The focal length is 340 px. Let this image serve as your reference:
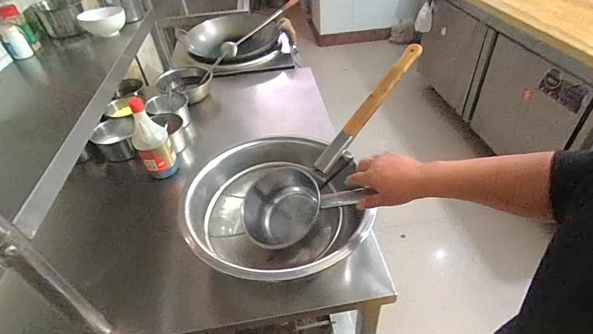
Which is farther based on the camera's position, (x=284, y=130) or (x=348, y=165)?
(x=284, y=130)

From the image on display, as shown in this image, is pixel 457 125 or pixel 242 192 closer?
pixel 242 192

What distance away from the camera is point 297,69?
131.2cm

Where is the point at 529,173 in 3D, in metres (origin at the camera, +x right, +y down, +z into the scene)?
(0.305, 0.008, 0.431)

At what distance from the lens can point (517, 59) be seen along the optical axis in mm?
1387

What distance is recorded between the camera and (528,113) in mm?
1603

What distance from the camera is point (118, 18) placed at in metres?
0.887

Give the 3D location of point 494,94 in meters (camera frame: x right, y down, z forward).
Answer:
(0.957, -0.348, 1.586)

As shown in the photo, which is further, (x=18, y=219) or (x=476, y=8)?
(x=476, y=8)

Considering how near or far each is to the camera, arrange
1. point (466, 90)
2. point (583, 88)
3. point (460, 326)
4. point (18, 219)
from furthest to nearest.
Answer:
point (466, 90) → point (583, 88) → point (460, 326) → point (18, 219)

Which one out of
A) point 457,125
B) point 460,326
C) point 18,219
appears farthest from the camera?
point 457,125

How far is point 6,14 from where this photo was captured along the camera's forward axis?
80.4 centimetres

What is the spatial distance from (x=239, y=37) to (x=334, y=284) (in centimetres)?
118.0

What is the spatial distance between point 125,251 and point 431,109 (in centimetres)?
189.6

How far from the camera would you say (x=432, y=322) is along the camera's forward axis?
109.3 centimetres

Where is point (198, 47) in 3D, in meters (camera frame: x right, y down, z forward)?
(-0.419, -0.513, 1.436)

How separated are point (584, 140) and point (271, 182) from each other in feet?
3.825

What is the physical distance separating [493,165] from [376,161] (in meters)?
0.168

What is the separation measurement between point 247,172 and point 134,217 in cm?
48.9

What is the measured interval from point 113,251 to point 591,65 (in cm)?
174.4

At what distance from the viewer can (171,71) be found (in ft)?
3.922

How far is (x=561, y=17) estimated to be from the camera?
1392 mm

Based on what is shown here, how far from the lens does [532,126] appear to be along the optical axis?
163.8 cm
